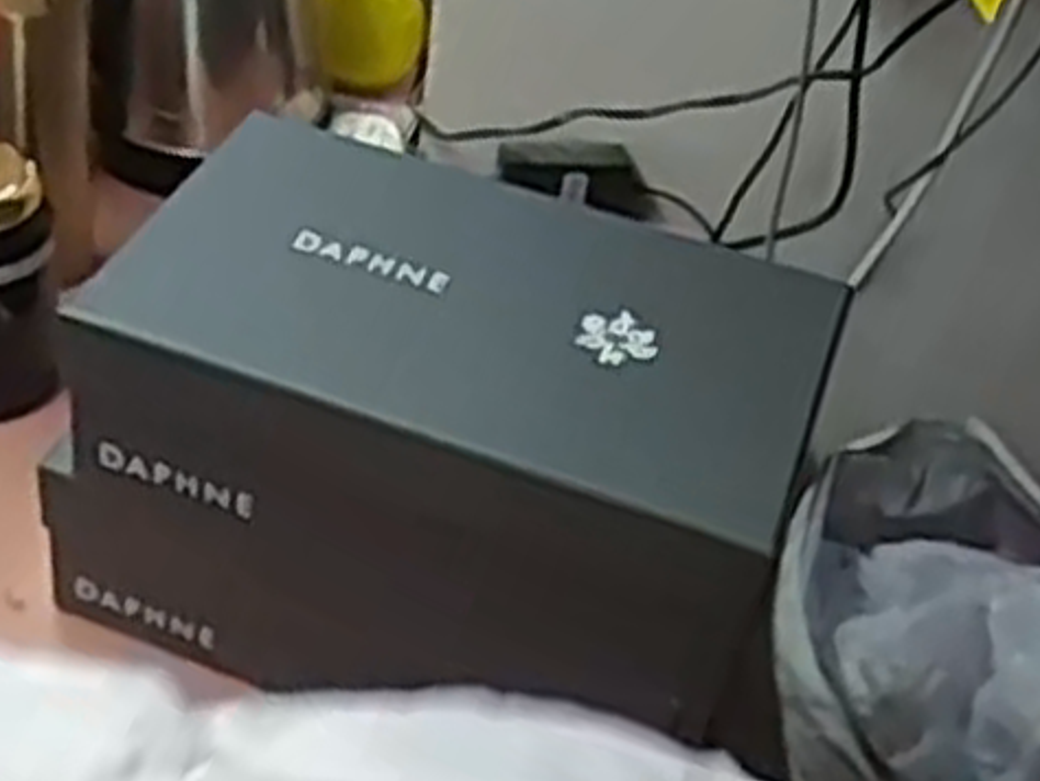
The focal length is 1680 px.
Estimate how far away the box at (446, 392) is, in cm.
73.3
